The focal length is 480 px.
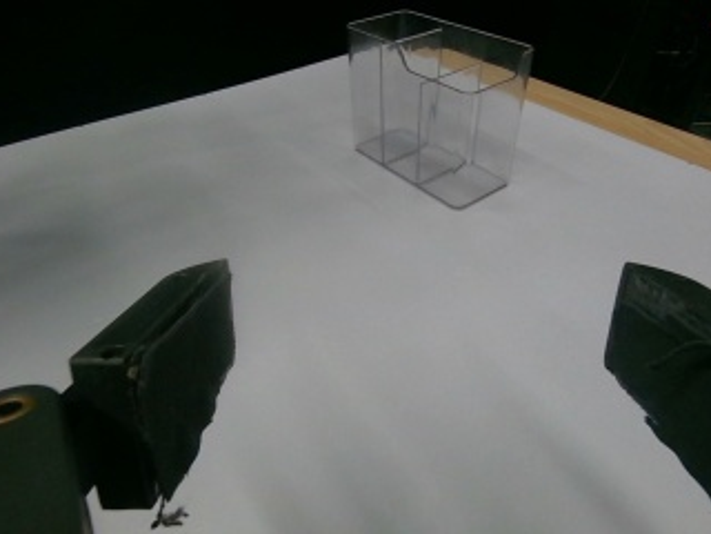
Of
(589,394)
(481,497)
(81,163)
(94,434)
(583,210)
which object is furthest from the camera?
(81,163)

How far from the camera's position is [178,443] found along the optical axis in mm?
76

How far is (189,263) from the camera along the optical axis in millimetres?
316

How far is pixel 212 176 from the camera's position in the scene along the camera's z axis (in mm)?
393

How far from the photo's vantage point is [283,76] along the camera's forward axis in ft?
1.79

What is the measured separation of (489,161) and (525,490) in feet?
0.74

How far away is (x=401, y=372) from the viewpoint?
24.3cm

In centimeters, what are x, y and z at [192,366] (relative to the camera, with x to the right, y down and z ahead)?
(-2.6, 1.6, 7.9)

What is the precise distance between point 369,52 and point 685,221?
24.7 cm

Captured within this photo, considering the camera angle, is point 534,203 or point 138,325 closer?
point 138,325

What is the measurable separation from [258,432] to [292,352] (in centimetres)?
4.7

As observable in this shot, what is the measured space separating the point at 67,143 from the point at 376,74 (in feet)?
0.99

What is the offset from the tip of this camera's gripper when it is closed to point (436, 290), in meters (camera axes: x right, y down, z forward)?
(0.036, 0.005, 0.173)

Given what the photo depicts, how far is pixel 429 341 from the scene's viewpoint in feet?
0.84

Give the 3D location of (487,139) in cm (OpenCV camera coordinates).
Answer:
(9.1, -8.8, 32.7)

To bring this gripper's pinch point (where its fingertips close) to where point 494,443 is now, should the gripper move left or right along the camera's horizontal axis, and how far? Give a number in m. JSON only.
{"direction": "right", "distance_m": 0.049}

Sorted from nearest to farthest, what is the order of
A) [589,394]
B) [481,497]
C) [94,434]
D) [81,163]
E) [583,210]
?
[94,434]
[481,497]
[589,394]
[583,210]
[81,163]

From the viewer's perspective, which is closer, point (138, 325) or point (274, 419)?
point (138, 325)

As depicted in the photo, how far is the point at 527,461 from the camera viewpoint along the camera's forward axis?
20.5 cm

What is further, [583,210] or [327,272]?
[583,210]

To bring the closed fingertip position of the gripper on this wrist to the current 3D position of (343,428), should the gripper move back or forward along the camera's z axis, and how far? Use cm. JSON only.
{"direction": "forward", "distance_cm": 11.1}

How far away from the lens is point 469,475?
20.2 cm

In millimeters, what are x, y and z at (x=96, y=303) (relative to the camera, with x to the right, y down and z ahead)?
(-156, 22, 295)

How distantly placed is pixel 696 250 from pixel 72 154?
1.627ft

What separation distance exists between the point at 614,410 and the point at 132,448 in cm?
21.8

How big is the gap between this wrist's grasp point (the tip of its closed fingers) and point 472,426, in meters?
0.13

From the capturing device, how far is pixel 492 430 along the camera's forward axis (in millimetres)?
217
